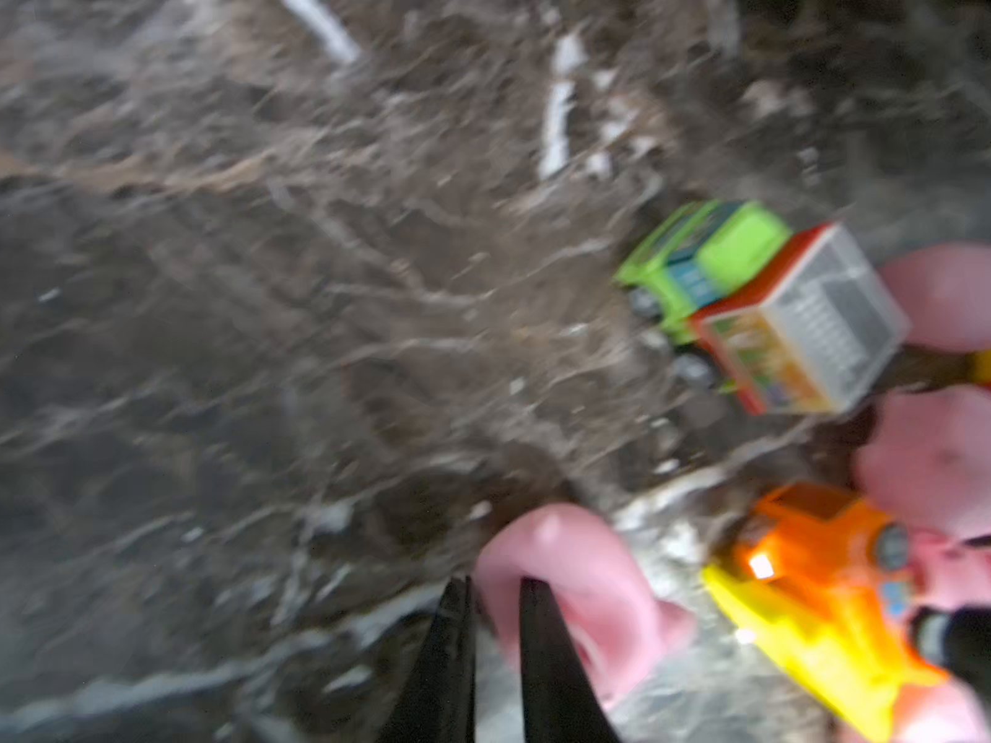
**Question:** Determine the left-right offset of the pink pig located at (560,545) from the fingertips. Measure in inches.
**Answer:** 0.5 inches right.

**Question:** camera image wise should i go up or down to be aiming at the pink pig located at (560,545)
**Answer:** Go up to aim at the pink pig located at (560,545).

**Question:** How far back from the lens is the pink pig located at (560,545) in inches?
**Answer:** Approximately 3.4 inches.

